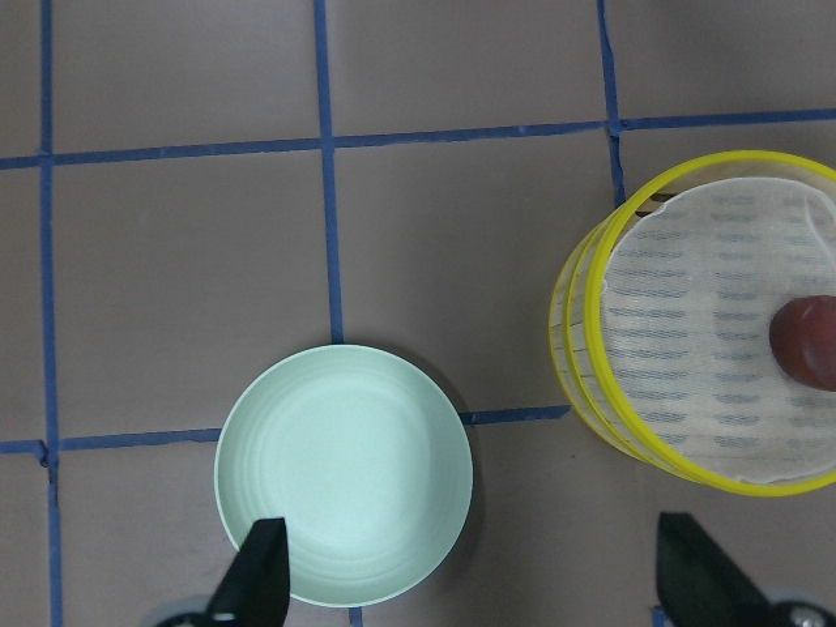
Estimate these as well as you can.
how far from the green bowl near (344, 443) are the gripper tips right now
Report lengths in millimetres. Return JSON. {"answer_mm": 344}
